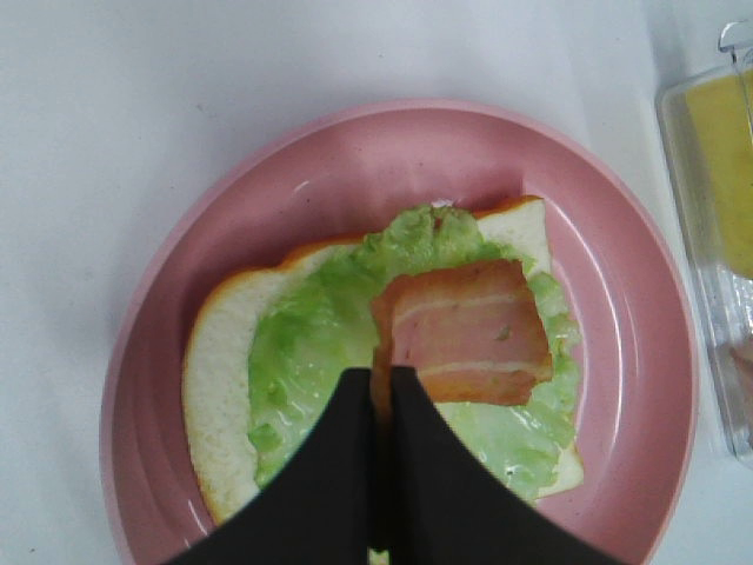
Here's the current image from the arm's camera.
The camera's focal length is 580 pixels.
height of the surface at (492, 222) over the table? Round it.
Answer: 3 cm
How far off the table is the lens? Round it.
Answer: 20 cm
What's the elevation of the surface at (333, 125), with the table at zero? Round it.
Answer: 3 cm
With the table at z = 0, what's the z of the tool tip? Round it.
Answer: 9 cm
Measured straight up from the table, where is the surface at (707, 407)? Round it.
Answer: 0 cm
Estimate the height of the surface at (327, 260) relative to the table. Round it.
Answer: 3 cm
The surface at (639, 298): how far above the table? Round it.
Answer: 2 cm
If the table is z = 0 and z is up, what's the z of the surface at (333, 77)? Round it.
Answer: 0 cm
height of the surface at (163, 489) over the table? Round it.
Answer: 2 cm
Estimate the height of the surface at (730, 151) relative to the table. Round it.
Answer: 3 cm
